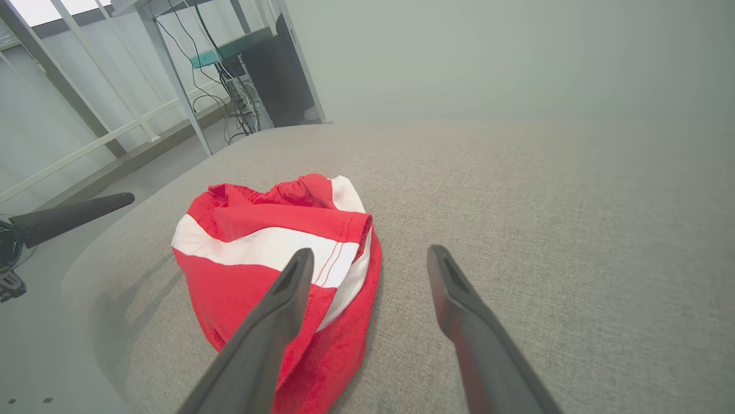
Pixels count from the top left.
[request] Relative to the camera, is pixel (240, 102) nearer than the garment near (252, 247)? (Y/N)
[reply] N.
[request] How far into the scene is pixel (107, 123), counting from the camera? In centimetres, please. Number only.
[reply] 196.8
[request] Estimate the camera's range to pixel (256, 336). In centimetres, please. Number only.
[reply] 6.8
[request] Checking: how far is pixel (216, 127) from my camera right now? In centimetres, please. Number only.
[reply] 227.7
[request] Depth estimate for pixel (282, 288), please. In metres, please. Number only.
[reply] 0.086
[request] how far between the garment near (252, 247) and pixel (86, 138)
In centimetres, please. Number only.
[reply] 261.3
